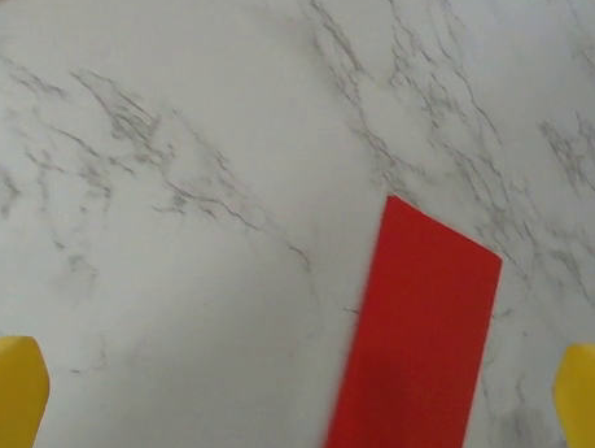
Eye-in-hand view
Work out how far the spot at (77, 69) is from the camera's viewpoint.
It's 196mm away.
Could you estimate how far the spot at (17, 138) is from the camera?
Somewhere near 183mm.
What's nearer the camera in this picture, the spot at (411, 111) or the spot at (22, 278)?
The nearer one is the spot at (22, 278).
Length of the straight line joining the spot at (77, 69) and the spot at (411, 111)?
Best guess: 182mm.
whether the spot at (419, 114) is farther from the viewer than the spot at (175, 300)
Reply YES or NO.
YES
